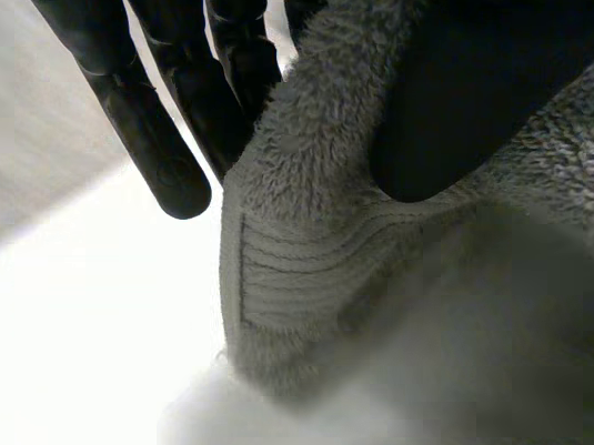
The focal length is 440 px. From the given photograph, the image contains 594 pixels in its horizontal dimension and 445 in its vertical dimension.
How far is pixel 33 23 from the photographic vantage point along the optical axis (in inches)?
20.20

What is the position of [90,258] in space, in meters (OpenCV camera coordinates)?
(-0.201, 0.034, 0.426)

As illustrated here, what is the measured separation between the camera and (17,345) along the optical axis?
331mm

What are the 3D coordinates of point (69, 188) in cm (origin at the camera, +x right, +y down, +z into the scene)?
(-29.1, -4.4, 55.5)

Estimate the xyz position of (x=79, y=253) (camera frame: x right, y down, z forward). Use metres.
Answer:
(-0.224, 0.032, 0.449)

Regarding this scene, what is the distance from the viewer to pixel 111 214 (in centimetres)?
52.5

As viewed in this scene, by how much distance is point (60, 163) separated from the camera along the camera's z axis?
54.6cm

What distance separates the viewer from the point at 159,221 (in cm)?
43.5

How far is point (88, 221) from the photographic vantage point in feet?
1.781

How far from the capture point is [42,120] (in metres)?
0.528

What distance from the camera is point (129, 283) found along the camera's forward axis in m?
0.344

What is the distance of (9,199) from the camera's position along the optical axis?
19.94 inches
